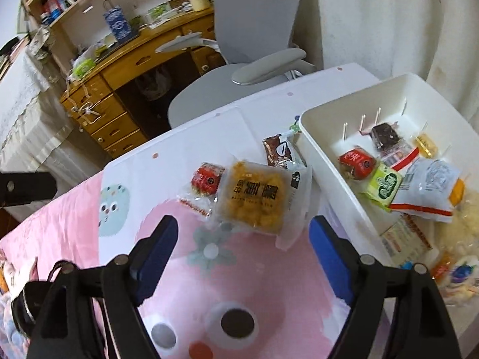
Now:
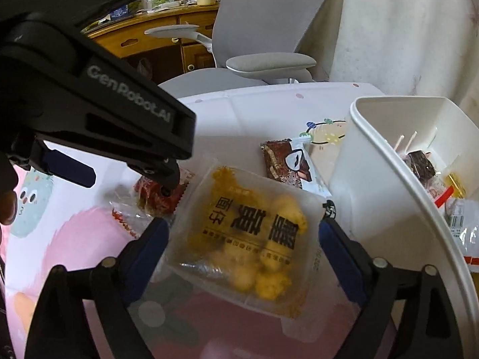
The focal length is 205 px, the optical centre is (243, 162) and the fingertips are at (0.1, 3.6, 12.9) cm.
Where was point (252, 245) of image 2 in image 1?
[255, 201]
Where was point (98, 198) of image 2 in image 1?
[168, 194]
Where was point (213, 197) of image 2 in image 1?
[235, 180]
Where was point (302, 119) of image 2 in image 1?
[292, 114]
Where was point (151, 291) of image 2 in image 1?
[210, 237]
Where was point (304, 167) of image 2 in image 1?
[287, 153]
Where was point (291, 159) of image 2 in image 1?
[279, 148]
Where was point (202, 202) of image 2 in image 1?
[229, 184]
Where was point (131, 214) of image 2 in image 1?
[192, 199]
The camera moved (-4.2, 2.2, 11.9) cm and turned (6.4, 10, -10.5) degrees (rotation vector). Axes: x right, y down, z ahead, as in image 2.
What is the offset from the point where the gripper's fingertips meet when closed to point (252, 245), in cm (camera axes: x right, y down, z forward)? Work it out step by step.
In image 1: (255, 201)
Lens distortion: small
Without the rotation = (255, 201) rotated by (-6.4, -10, 10.5) degrees = (209, 224)
Shift in x = 209 - 252 = -43 px
Pixels from centre = 209 - 243 = -34 px
Depth = (focal length × move right - pixels from centre × move ahead) / shift = (205 × (-4.2) - (-34) × 11.9) / (-43) = (-861 - (-404.6)) / (-43) = -456.4 / (-43) = 10.6 cm
Right of the camera ≈ 0.5 cm
Down from the camera ≈ 4.6 cm
Offset = (right, down, depth) - fingertips = (0.5, 4.6, 10.6) - (0.1, 3.6, 12.9) = (0.4, 1.0, -2.3) cm
Would the fingertips close on that exact spot? yes
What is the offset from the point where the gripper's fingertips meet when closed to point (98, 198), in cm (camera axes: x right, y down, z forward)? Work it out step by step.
In image 1: (168, 194)
Lens distortion: too large to triangulate
Depth ≈ 16.9 cm
Right of the camera ≈ -14.9 cm
Down from the camera ≈ 3.6 cm
Offset = (right, down, depth) - fingertips = (-14.9, 3.6, 16.9) - (0.1, 3.6, 12.9) = (-15.0, 0.0, 4.0) cm
Would the fingertips close on that exact spot? no
